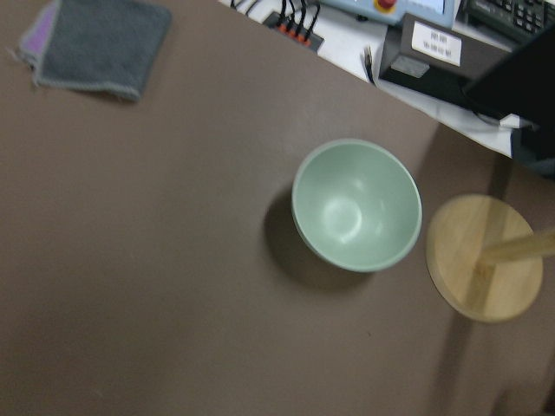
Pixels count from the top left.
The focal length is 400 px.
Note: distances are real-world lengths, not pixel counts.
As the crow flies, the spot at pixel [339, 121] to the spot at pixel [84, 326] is 13.5 inches.
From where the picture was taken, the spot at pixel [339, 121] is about 18.8 inches away.
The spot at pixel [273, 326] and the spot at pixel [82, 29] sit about 14.7 inches from each other.
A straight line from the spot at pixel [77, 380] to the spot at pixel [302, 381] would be 7.9 inches long.
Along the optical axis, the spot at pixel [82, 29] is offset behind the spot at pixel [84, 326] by 2.8 inches.
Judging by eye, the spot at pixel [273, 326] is 15.5 inches from the camera.
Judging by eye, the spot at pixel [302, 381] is 15.2 inches from the camera.
